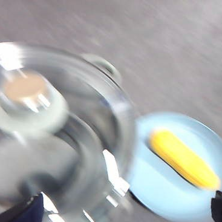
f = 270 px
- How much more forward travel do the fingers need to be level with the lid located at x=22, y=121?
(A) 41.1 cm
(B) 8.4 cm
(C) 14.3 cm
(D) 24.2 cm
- (C) 14.3 cm
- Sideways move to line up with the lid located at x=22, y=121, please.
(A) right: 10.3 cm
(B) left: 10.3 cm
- (B) left: 10.3 cm
